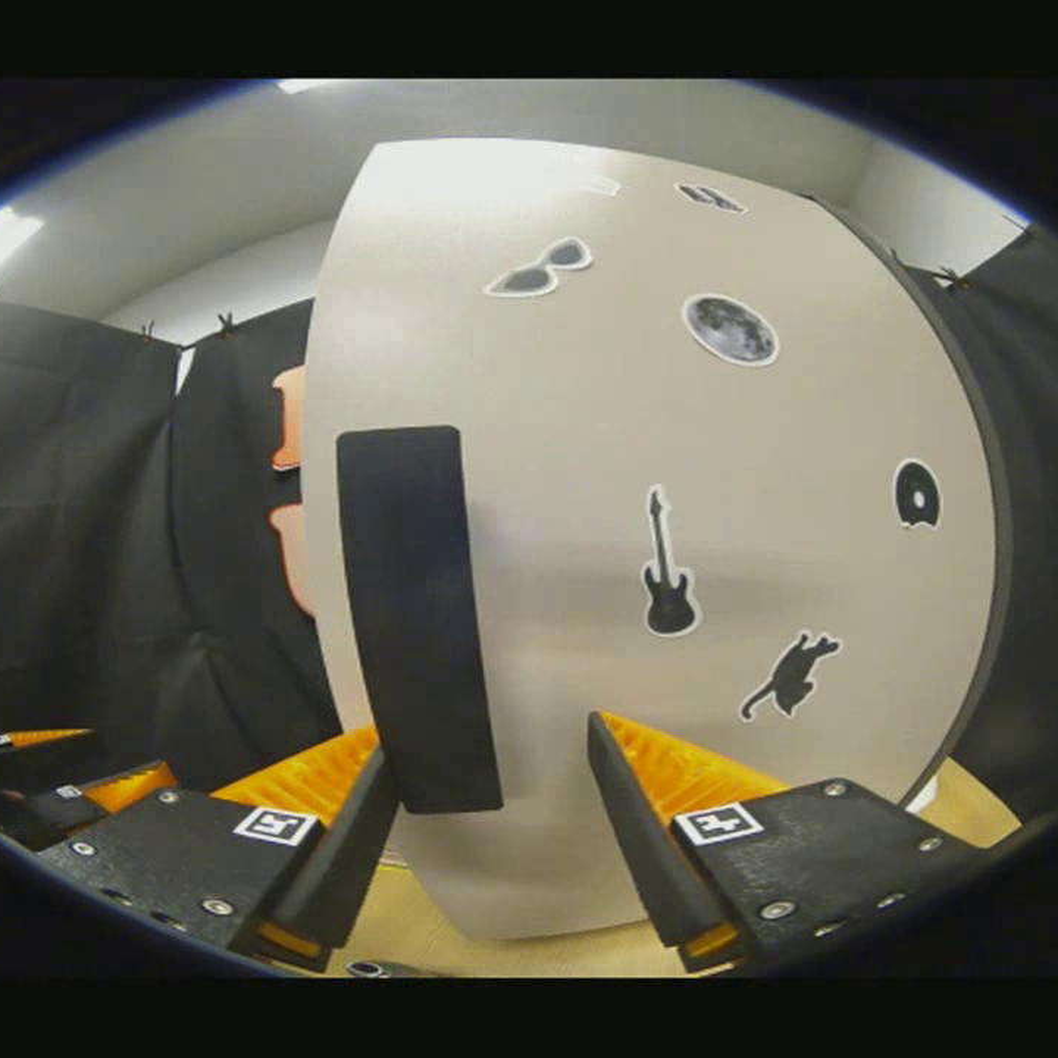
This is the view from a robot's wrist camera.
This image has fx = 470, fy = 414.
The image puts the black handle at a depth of 0.116 meters.
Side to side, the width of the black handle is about 0.032 meters.
